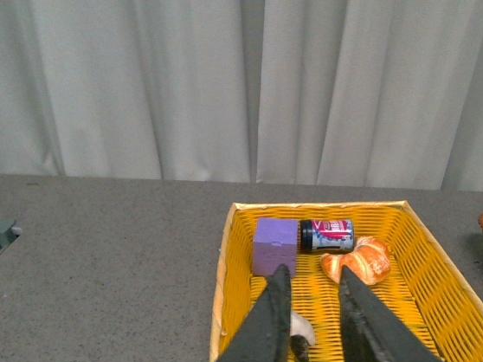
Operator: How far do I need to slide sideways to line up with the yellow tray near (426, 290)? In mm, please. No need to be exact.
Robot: 183 mm right
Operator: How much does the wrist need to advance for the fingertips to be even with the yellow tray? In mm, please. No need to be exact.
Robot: 254 mm
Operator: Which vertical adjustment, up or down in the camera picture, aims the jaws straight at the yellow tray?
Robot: down
